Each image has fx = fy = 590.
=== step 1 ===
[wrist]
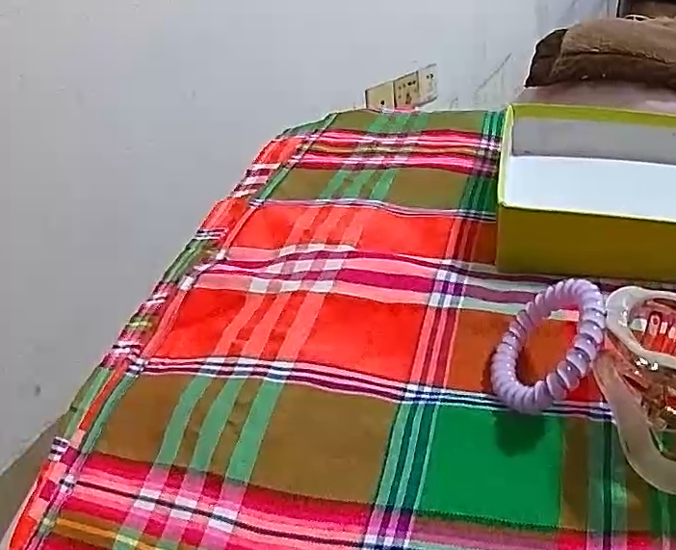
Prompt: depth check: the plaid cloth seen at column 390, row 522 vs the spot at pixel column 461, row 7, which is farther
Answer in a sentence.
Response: The spot at pixel column 461, row 7 is further.

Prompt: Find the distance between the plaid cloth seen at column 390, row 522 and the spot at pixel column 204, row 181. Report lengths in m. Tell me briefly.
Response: 0.92 metres

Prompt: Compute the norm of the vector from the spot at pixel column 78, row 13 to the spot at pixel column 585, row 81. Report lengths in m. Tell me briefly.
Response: Approximately 0.68 metres.

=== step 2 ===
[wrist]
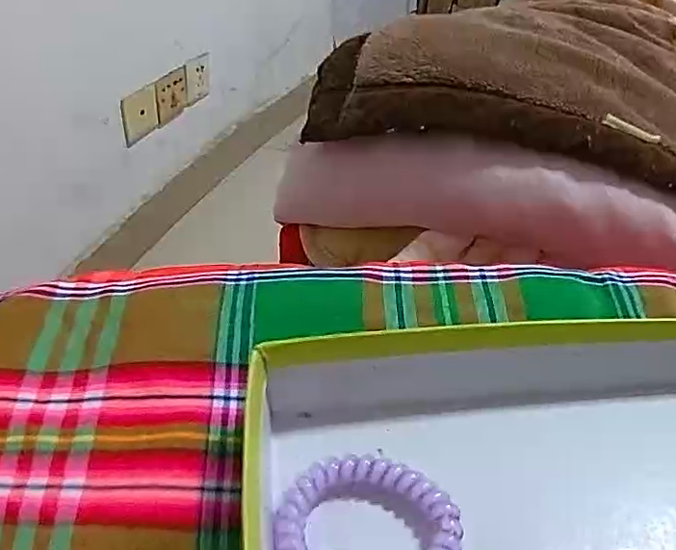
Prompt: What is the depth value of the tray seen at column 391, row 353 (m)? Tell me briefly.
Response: Somewhere near 0.19 metres.

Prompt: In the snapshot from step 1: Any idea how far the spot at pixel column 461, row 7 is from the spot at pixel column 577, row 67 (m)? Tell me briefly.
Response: Roughly 0.96 metres.

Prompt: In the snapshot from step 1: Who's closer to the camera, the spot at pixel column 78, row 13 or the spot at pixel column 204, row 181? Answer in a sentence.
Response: The spot at pixel column 78, row 13 is closer.

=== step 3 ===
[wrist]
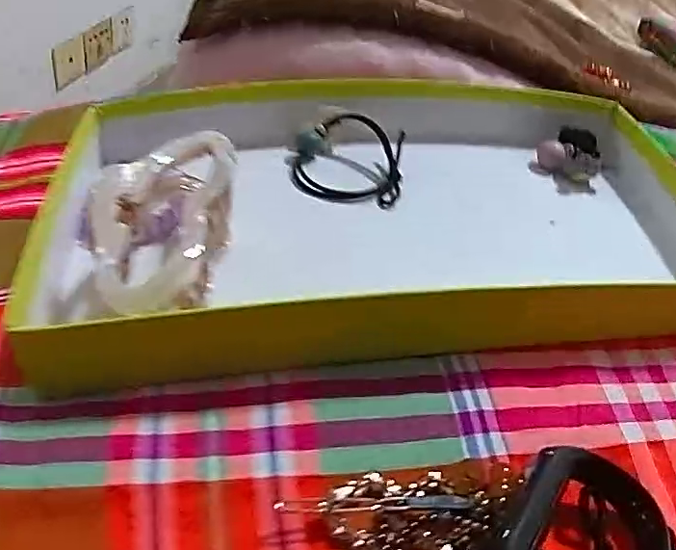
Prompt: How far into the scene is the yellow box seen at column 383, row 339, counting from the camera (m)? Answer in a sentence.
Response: The yellow box seen at column 383, row 339 sits about 0.19 metres away.

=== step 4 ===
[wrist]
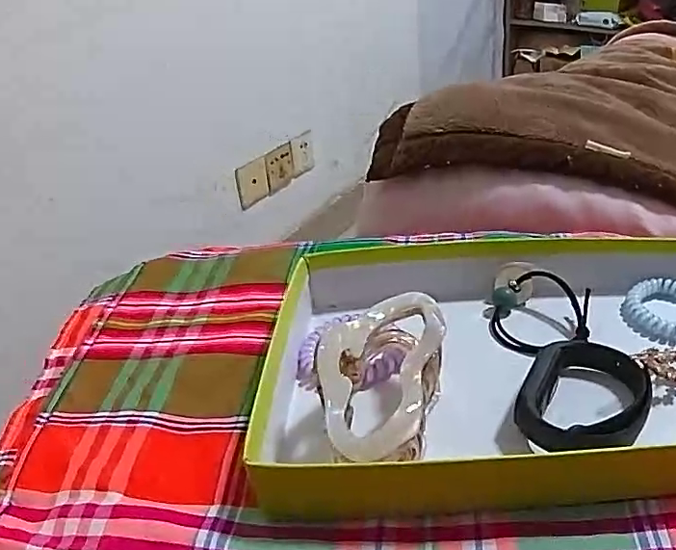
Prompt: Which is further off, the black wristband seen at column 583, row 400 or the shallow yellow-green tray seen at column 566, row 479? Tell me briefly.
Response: The black wristband.

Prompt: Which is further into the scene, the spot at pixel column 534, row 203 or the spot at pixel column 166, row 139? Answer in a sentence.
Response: It's the spot at pixel column 166, row 139.

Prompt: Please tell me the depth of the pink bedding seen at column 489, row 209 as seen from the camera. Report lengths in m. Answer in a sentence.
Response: The pink bedding seen at column 489, row 209 sits about 0.49 metres away.

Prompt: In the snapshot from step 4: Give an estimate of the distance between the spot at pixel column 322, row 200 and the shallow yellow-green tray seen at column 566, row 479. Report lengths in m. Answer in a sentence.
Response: That's roughly 1.32 metres.

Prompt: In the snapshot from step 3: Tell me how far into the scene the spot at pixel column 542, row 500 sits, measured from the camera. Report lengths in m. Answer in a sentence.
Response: The spot at pixel column 542, row 500 sits about 0.13 metres away.

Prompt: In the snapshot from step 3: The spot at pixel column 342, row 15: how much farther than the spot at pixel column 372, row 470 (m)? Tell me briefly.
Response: 0.29 metres farther.

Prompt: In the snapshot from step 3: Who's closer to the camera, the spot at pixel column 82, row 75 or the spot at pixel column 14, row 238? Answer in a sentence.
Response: Pretty sure it's the spot at pixel column 14, row 238.

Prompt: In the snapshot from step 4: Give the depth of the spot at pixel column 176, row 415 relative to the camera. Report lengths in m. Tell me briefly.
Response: Approximately 0.27 metres.

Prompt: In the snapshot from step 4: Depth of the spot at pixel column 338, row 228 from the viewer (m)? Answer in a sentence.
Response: That's 1.55 metres.

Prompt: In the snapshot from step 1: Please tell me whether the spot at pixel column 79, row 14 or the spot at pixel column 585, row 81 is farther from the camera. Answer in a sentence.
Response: The spot at pixel column 79, row 14 lies farther out.

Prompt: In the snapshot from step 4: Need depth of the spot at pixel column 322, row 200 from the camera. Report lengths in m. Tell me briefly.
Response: 1.47 metres, roughly.

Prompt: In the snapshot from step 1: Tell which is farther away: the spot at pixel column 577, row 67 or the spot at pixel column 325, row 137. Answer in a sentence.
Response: The spot at pixel column 577, row 67 is further away.

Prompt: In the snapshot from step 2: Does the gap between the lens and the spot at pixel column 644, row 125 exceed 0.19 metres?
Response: yes

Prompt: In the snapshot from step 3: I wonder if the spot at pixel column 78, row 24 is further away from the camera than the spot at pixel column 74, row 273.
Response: yes

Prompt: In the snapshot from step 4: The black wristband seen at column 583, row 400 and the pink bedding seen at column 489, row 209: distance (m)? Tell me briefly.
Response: Just about 0.28 metres.

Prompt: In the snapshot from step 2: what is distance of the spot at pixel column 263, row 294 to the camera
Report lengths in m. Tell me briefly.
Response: Maybe 0.24 metres.

